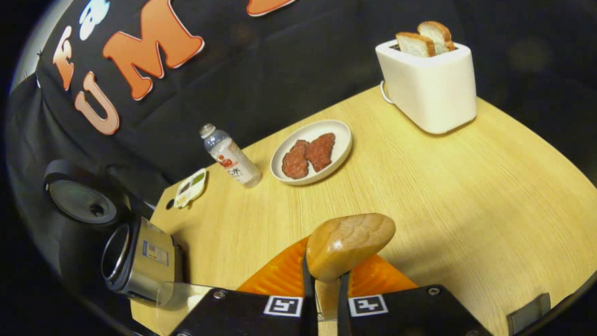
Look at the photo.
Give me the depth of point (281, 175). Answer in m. It's about 0.455m away.
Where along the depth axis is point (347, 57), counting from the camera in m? 0.500m.
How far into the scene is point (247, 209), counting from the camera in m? Roughly 0.454m from the viewpoint.
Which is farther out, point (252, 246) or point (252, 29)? Probably point (252, 29).
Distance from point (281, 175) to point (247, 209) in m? Roughly 0.113m in a straight line.
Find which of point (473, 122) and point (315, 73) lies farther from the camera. That's point (315, 73).
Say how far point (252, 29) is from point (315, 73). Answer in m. About 0.223m apart.
